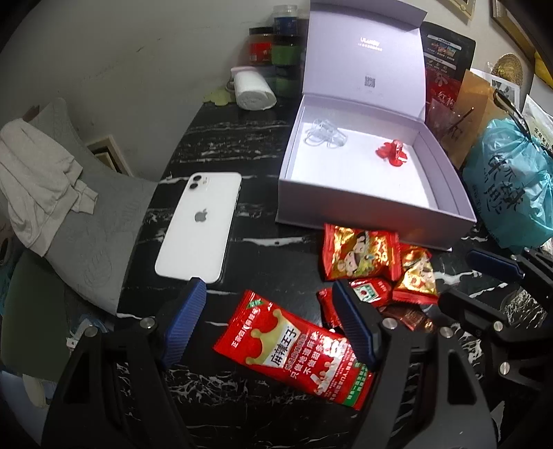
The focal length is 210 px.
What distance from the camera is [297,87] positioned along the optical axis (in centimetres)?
39.7

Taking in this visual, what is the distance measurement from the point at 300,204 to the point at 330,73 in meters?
0.250

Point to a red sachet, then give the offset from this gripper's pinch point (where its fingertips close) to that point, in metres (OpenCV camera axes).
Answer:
(294, 349), offset (0.019, 0.064, 0.014)

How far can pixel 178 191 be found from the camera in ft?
0.864

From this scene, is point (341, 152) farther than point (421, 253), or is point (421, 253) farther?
point (341, 152)

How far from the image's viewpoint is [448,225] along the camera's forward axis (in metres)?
0.169

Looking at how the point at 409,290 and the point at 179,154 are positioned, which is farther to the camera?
the point at 179,154

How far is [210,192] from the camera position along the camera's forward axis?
0.811 ft

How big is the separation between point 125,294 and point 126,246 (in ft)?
1.509

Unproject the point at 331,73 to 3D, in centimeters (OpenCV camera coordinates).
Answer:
(10.0, -24.4, 27.5)

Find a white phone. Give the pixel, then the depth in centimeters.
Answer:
(199, 225), 22.0 centimeters

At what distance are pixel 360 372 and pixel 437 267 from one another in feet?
0.494

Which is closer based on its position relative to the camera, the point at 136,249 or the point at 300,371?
the point at 300,371

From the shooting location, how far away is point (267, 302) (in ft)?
0.563

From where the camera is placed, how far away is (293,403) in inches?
4.93

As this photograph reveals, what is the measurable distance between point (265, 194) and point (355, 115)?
216 mm

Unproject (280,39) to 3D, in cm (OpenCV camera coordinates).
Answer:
(2.1, -37.7, 31.7)

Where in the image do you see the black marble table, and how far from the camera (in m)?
(242, 145), 0.318 m

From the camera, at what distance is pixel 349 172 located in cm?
27.2

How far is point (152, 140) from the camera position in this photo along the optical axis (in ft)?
2.134
